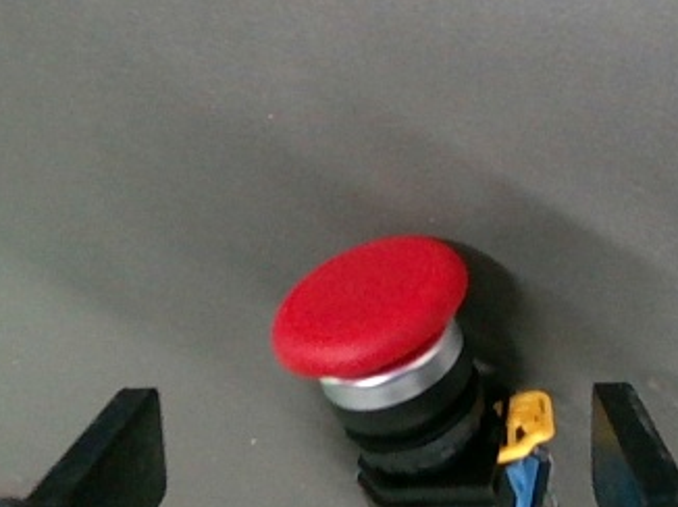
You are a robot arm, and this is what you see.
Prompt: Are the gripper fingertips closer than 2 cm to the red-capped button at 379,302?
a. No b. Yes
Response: a.

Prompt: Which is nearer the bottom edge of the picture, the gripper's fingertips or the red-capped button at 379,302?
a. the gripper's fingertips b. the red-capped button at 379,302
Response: a.

